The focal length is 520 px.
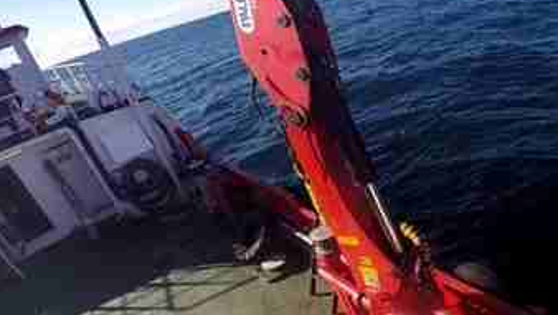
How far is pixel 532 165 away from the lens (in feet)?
46.0

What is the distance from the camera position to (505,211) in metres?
12.2

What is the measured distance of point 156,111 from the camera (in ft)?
52.0

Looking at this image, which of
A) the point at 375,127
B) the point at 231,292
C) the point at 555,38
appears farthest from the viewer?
the point at 555,38

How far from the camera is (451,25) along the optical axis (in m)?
39.5

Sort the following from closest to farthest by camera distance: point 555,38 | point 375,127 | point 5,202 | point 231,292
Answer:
point 231,292 < point 5,202 < point 375,127 < point 555,38

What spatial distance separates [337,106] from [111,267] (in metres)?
9.44

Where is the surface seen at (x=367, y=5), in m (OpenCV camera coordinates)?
(12.79, -20.78, 73.17)

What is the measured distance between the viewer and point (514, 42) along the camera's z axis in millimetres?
28574

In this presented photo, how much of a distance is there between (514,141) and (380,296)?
12.8 meters

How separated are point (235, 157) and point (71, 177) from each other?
9547 millimetres

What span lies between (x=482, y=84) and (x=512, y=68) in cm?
249

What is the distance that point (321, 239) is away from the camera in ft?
18.8

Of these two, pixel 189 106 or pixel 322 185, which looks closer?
pixel 322 185

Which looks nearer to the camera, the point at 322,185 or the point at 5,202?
the point at 322,185

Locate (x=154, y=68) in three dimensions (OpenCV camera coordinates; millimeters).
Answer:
(-15031, -11344, 77247)

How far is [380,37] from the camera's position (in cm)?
4247

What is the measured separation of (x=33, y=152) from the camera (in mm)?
14787

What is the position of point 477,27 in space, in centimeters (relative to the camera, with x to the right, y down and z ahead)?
(1435, -946, 3598)

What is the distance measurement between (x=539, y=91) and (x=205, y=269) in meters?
15.7

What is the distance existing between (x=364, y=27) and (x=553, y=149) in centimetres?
3832

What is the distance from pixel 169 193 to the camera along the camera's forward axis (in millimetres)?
14916
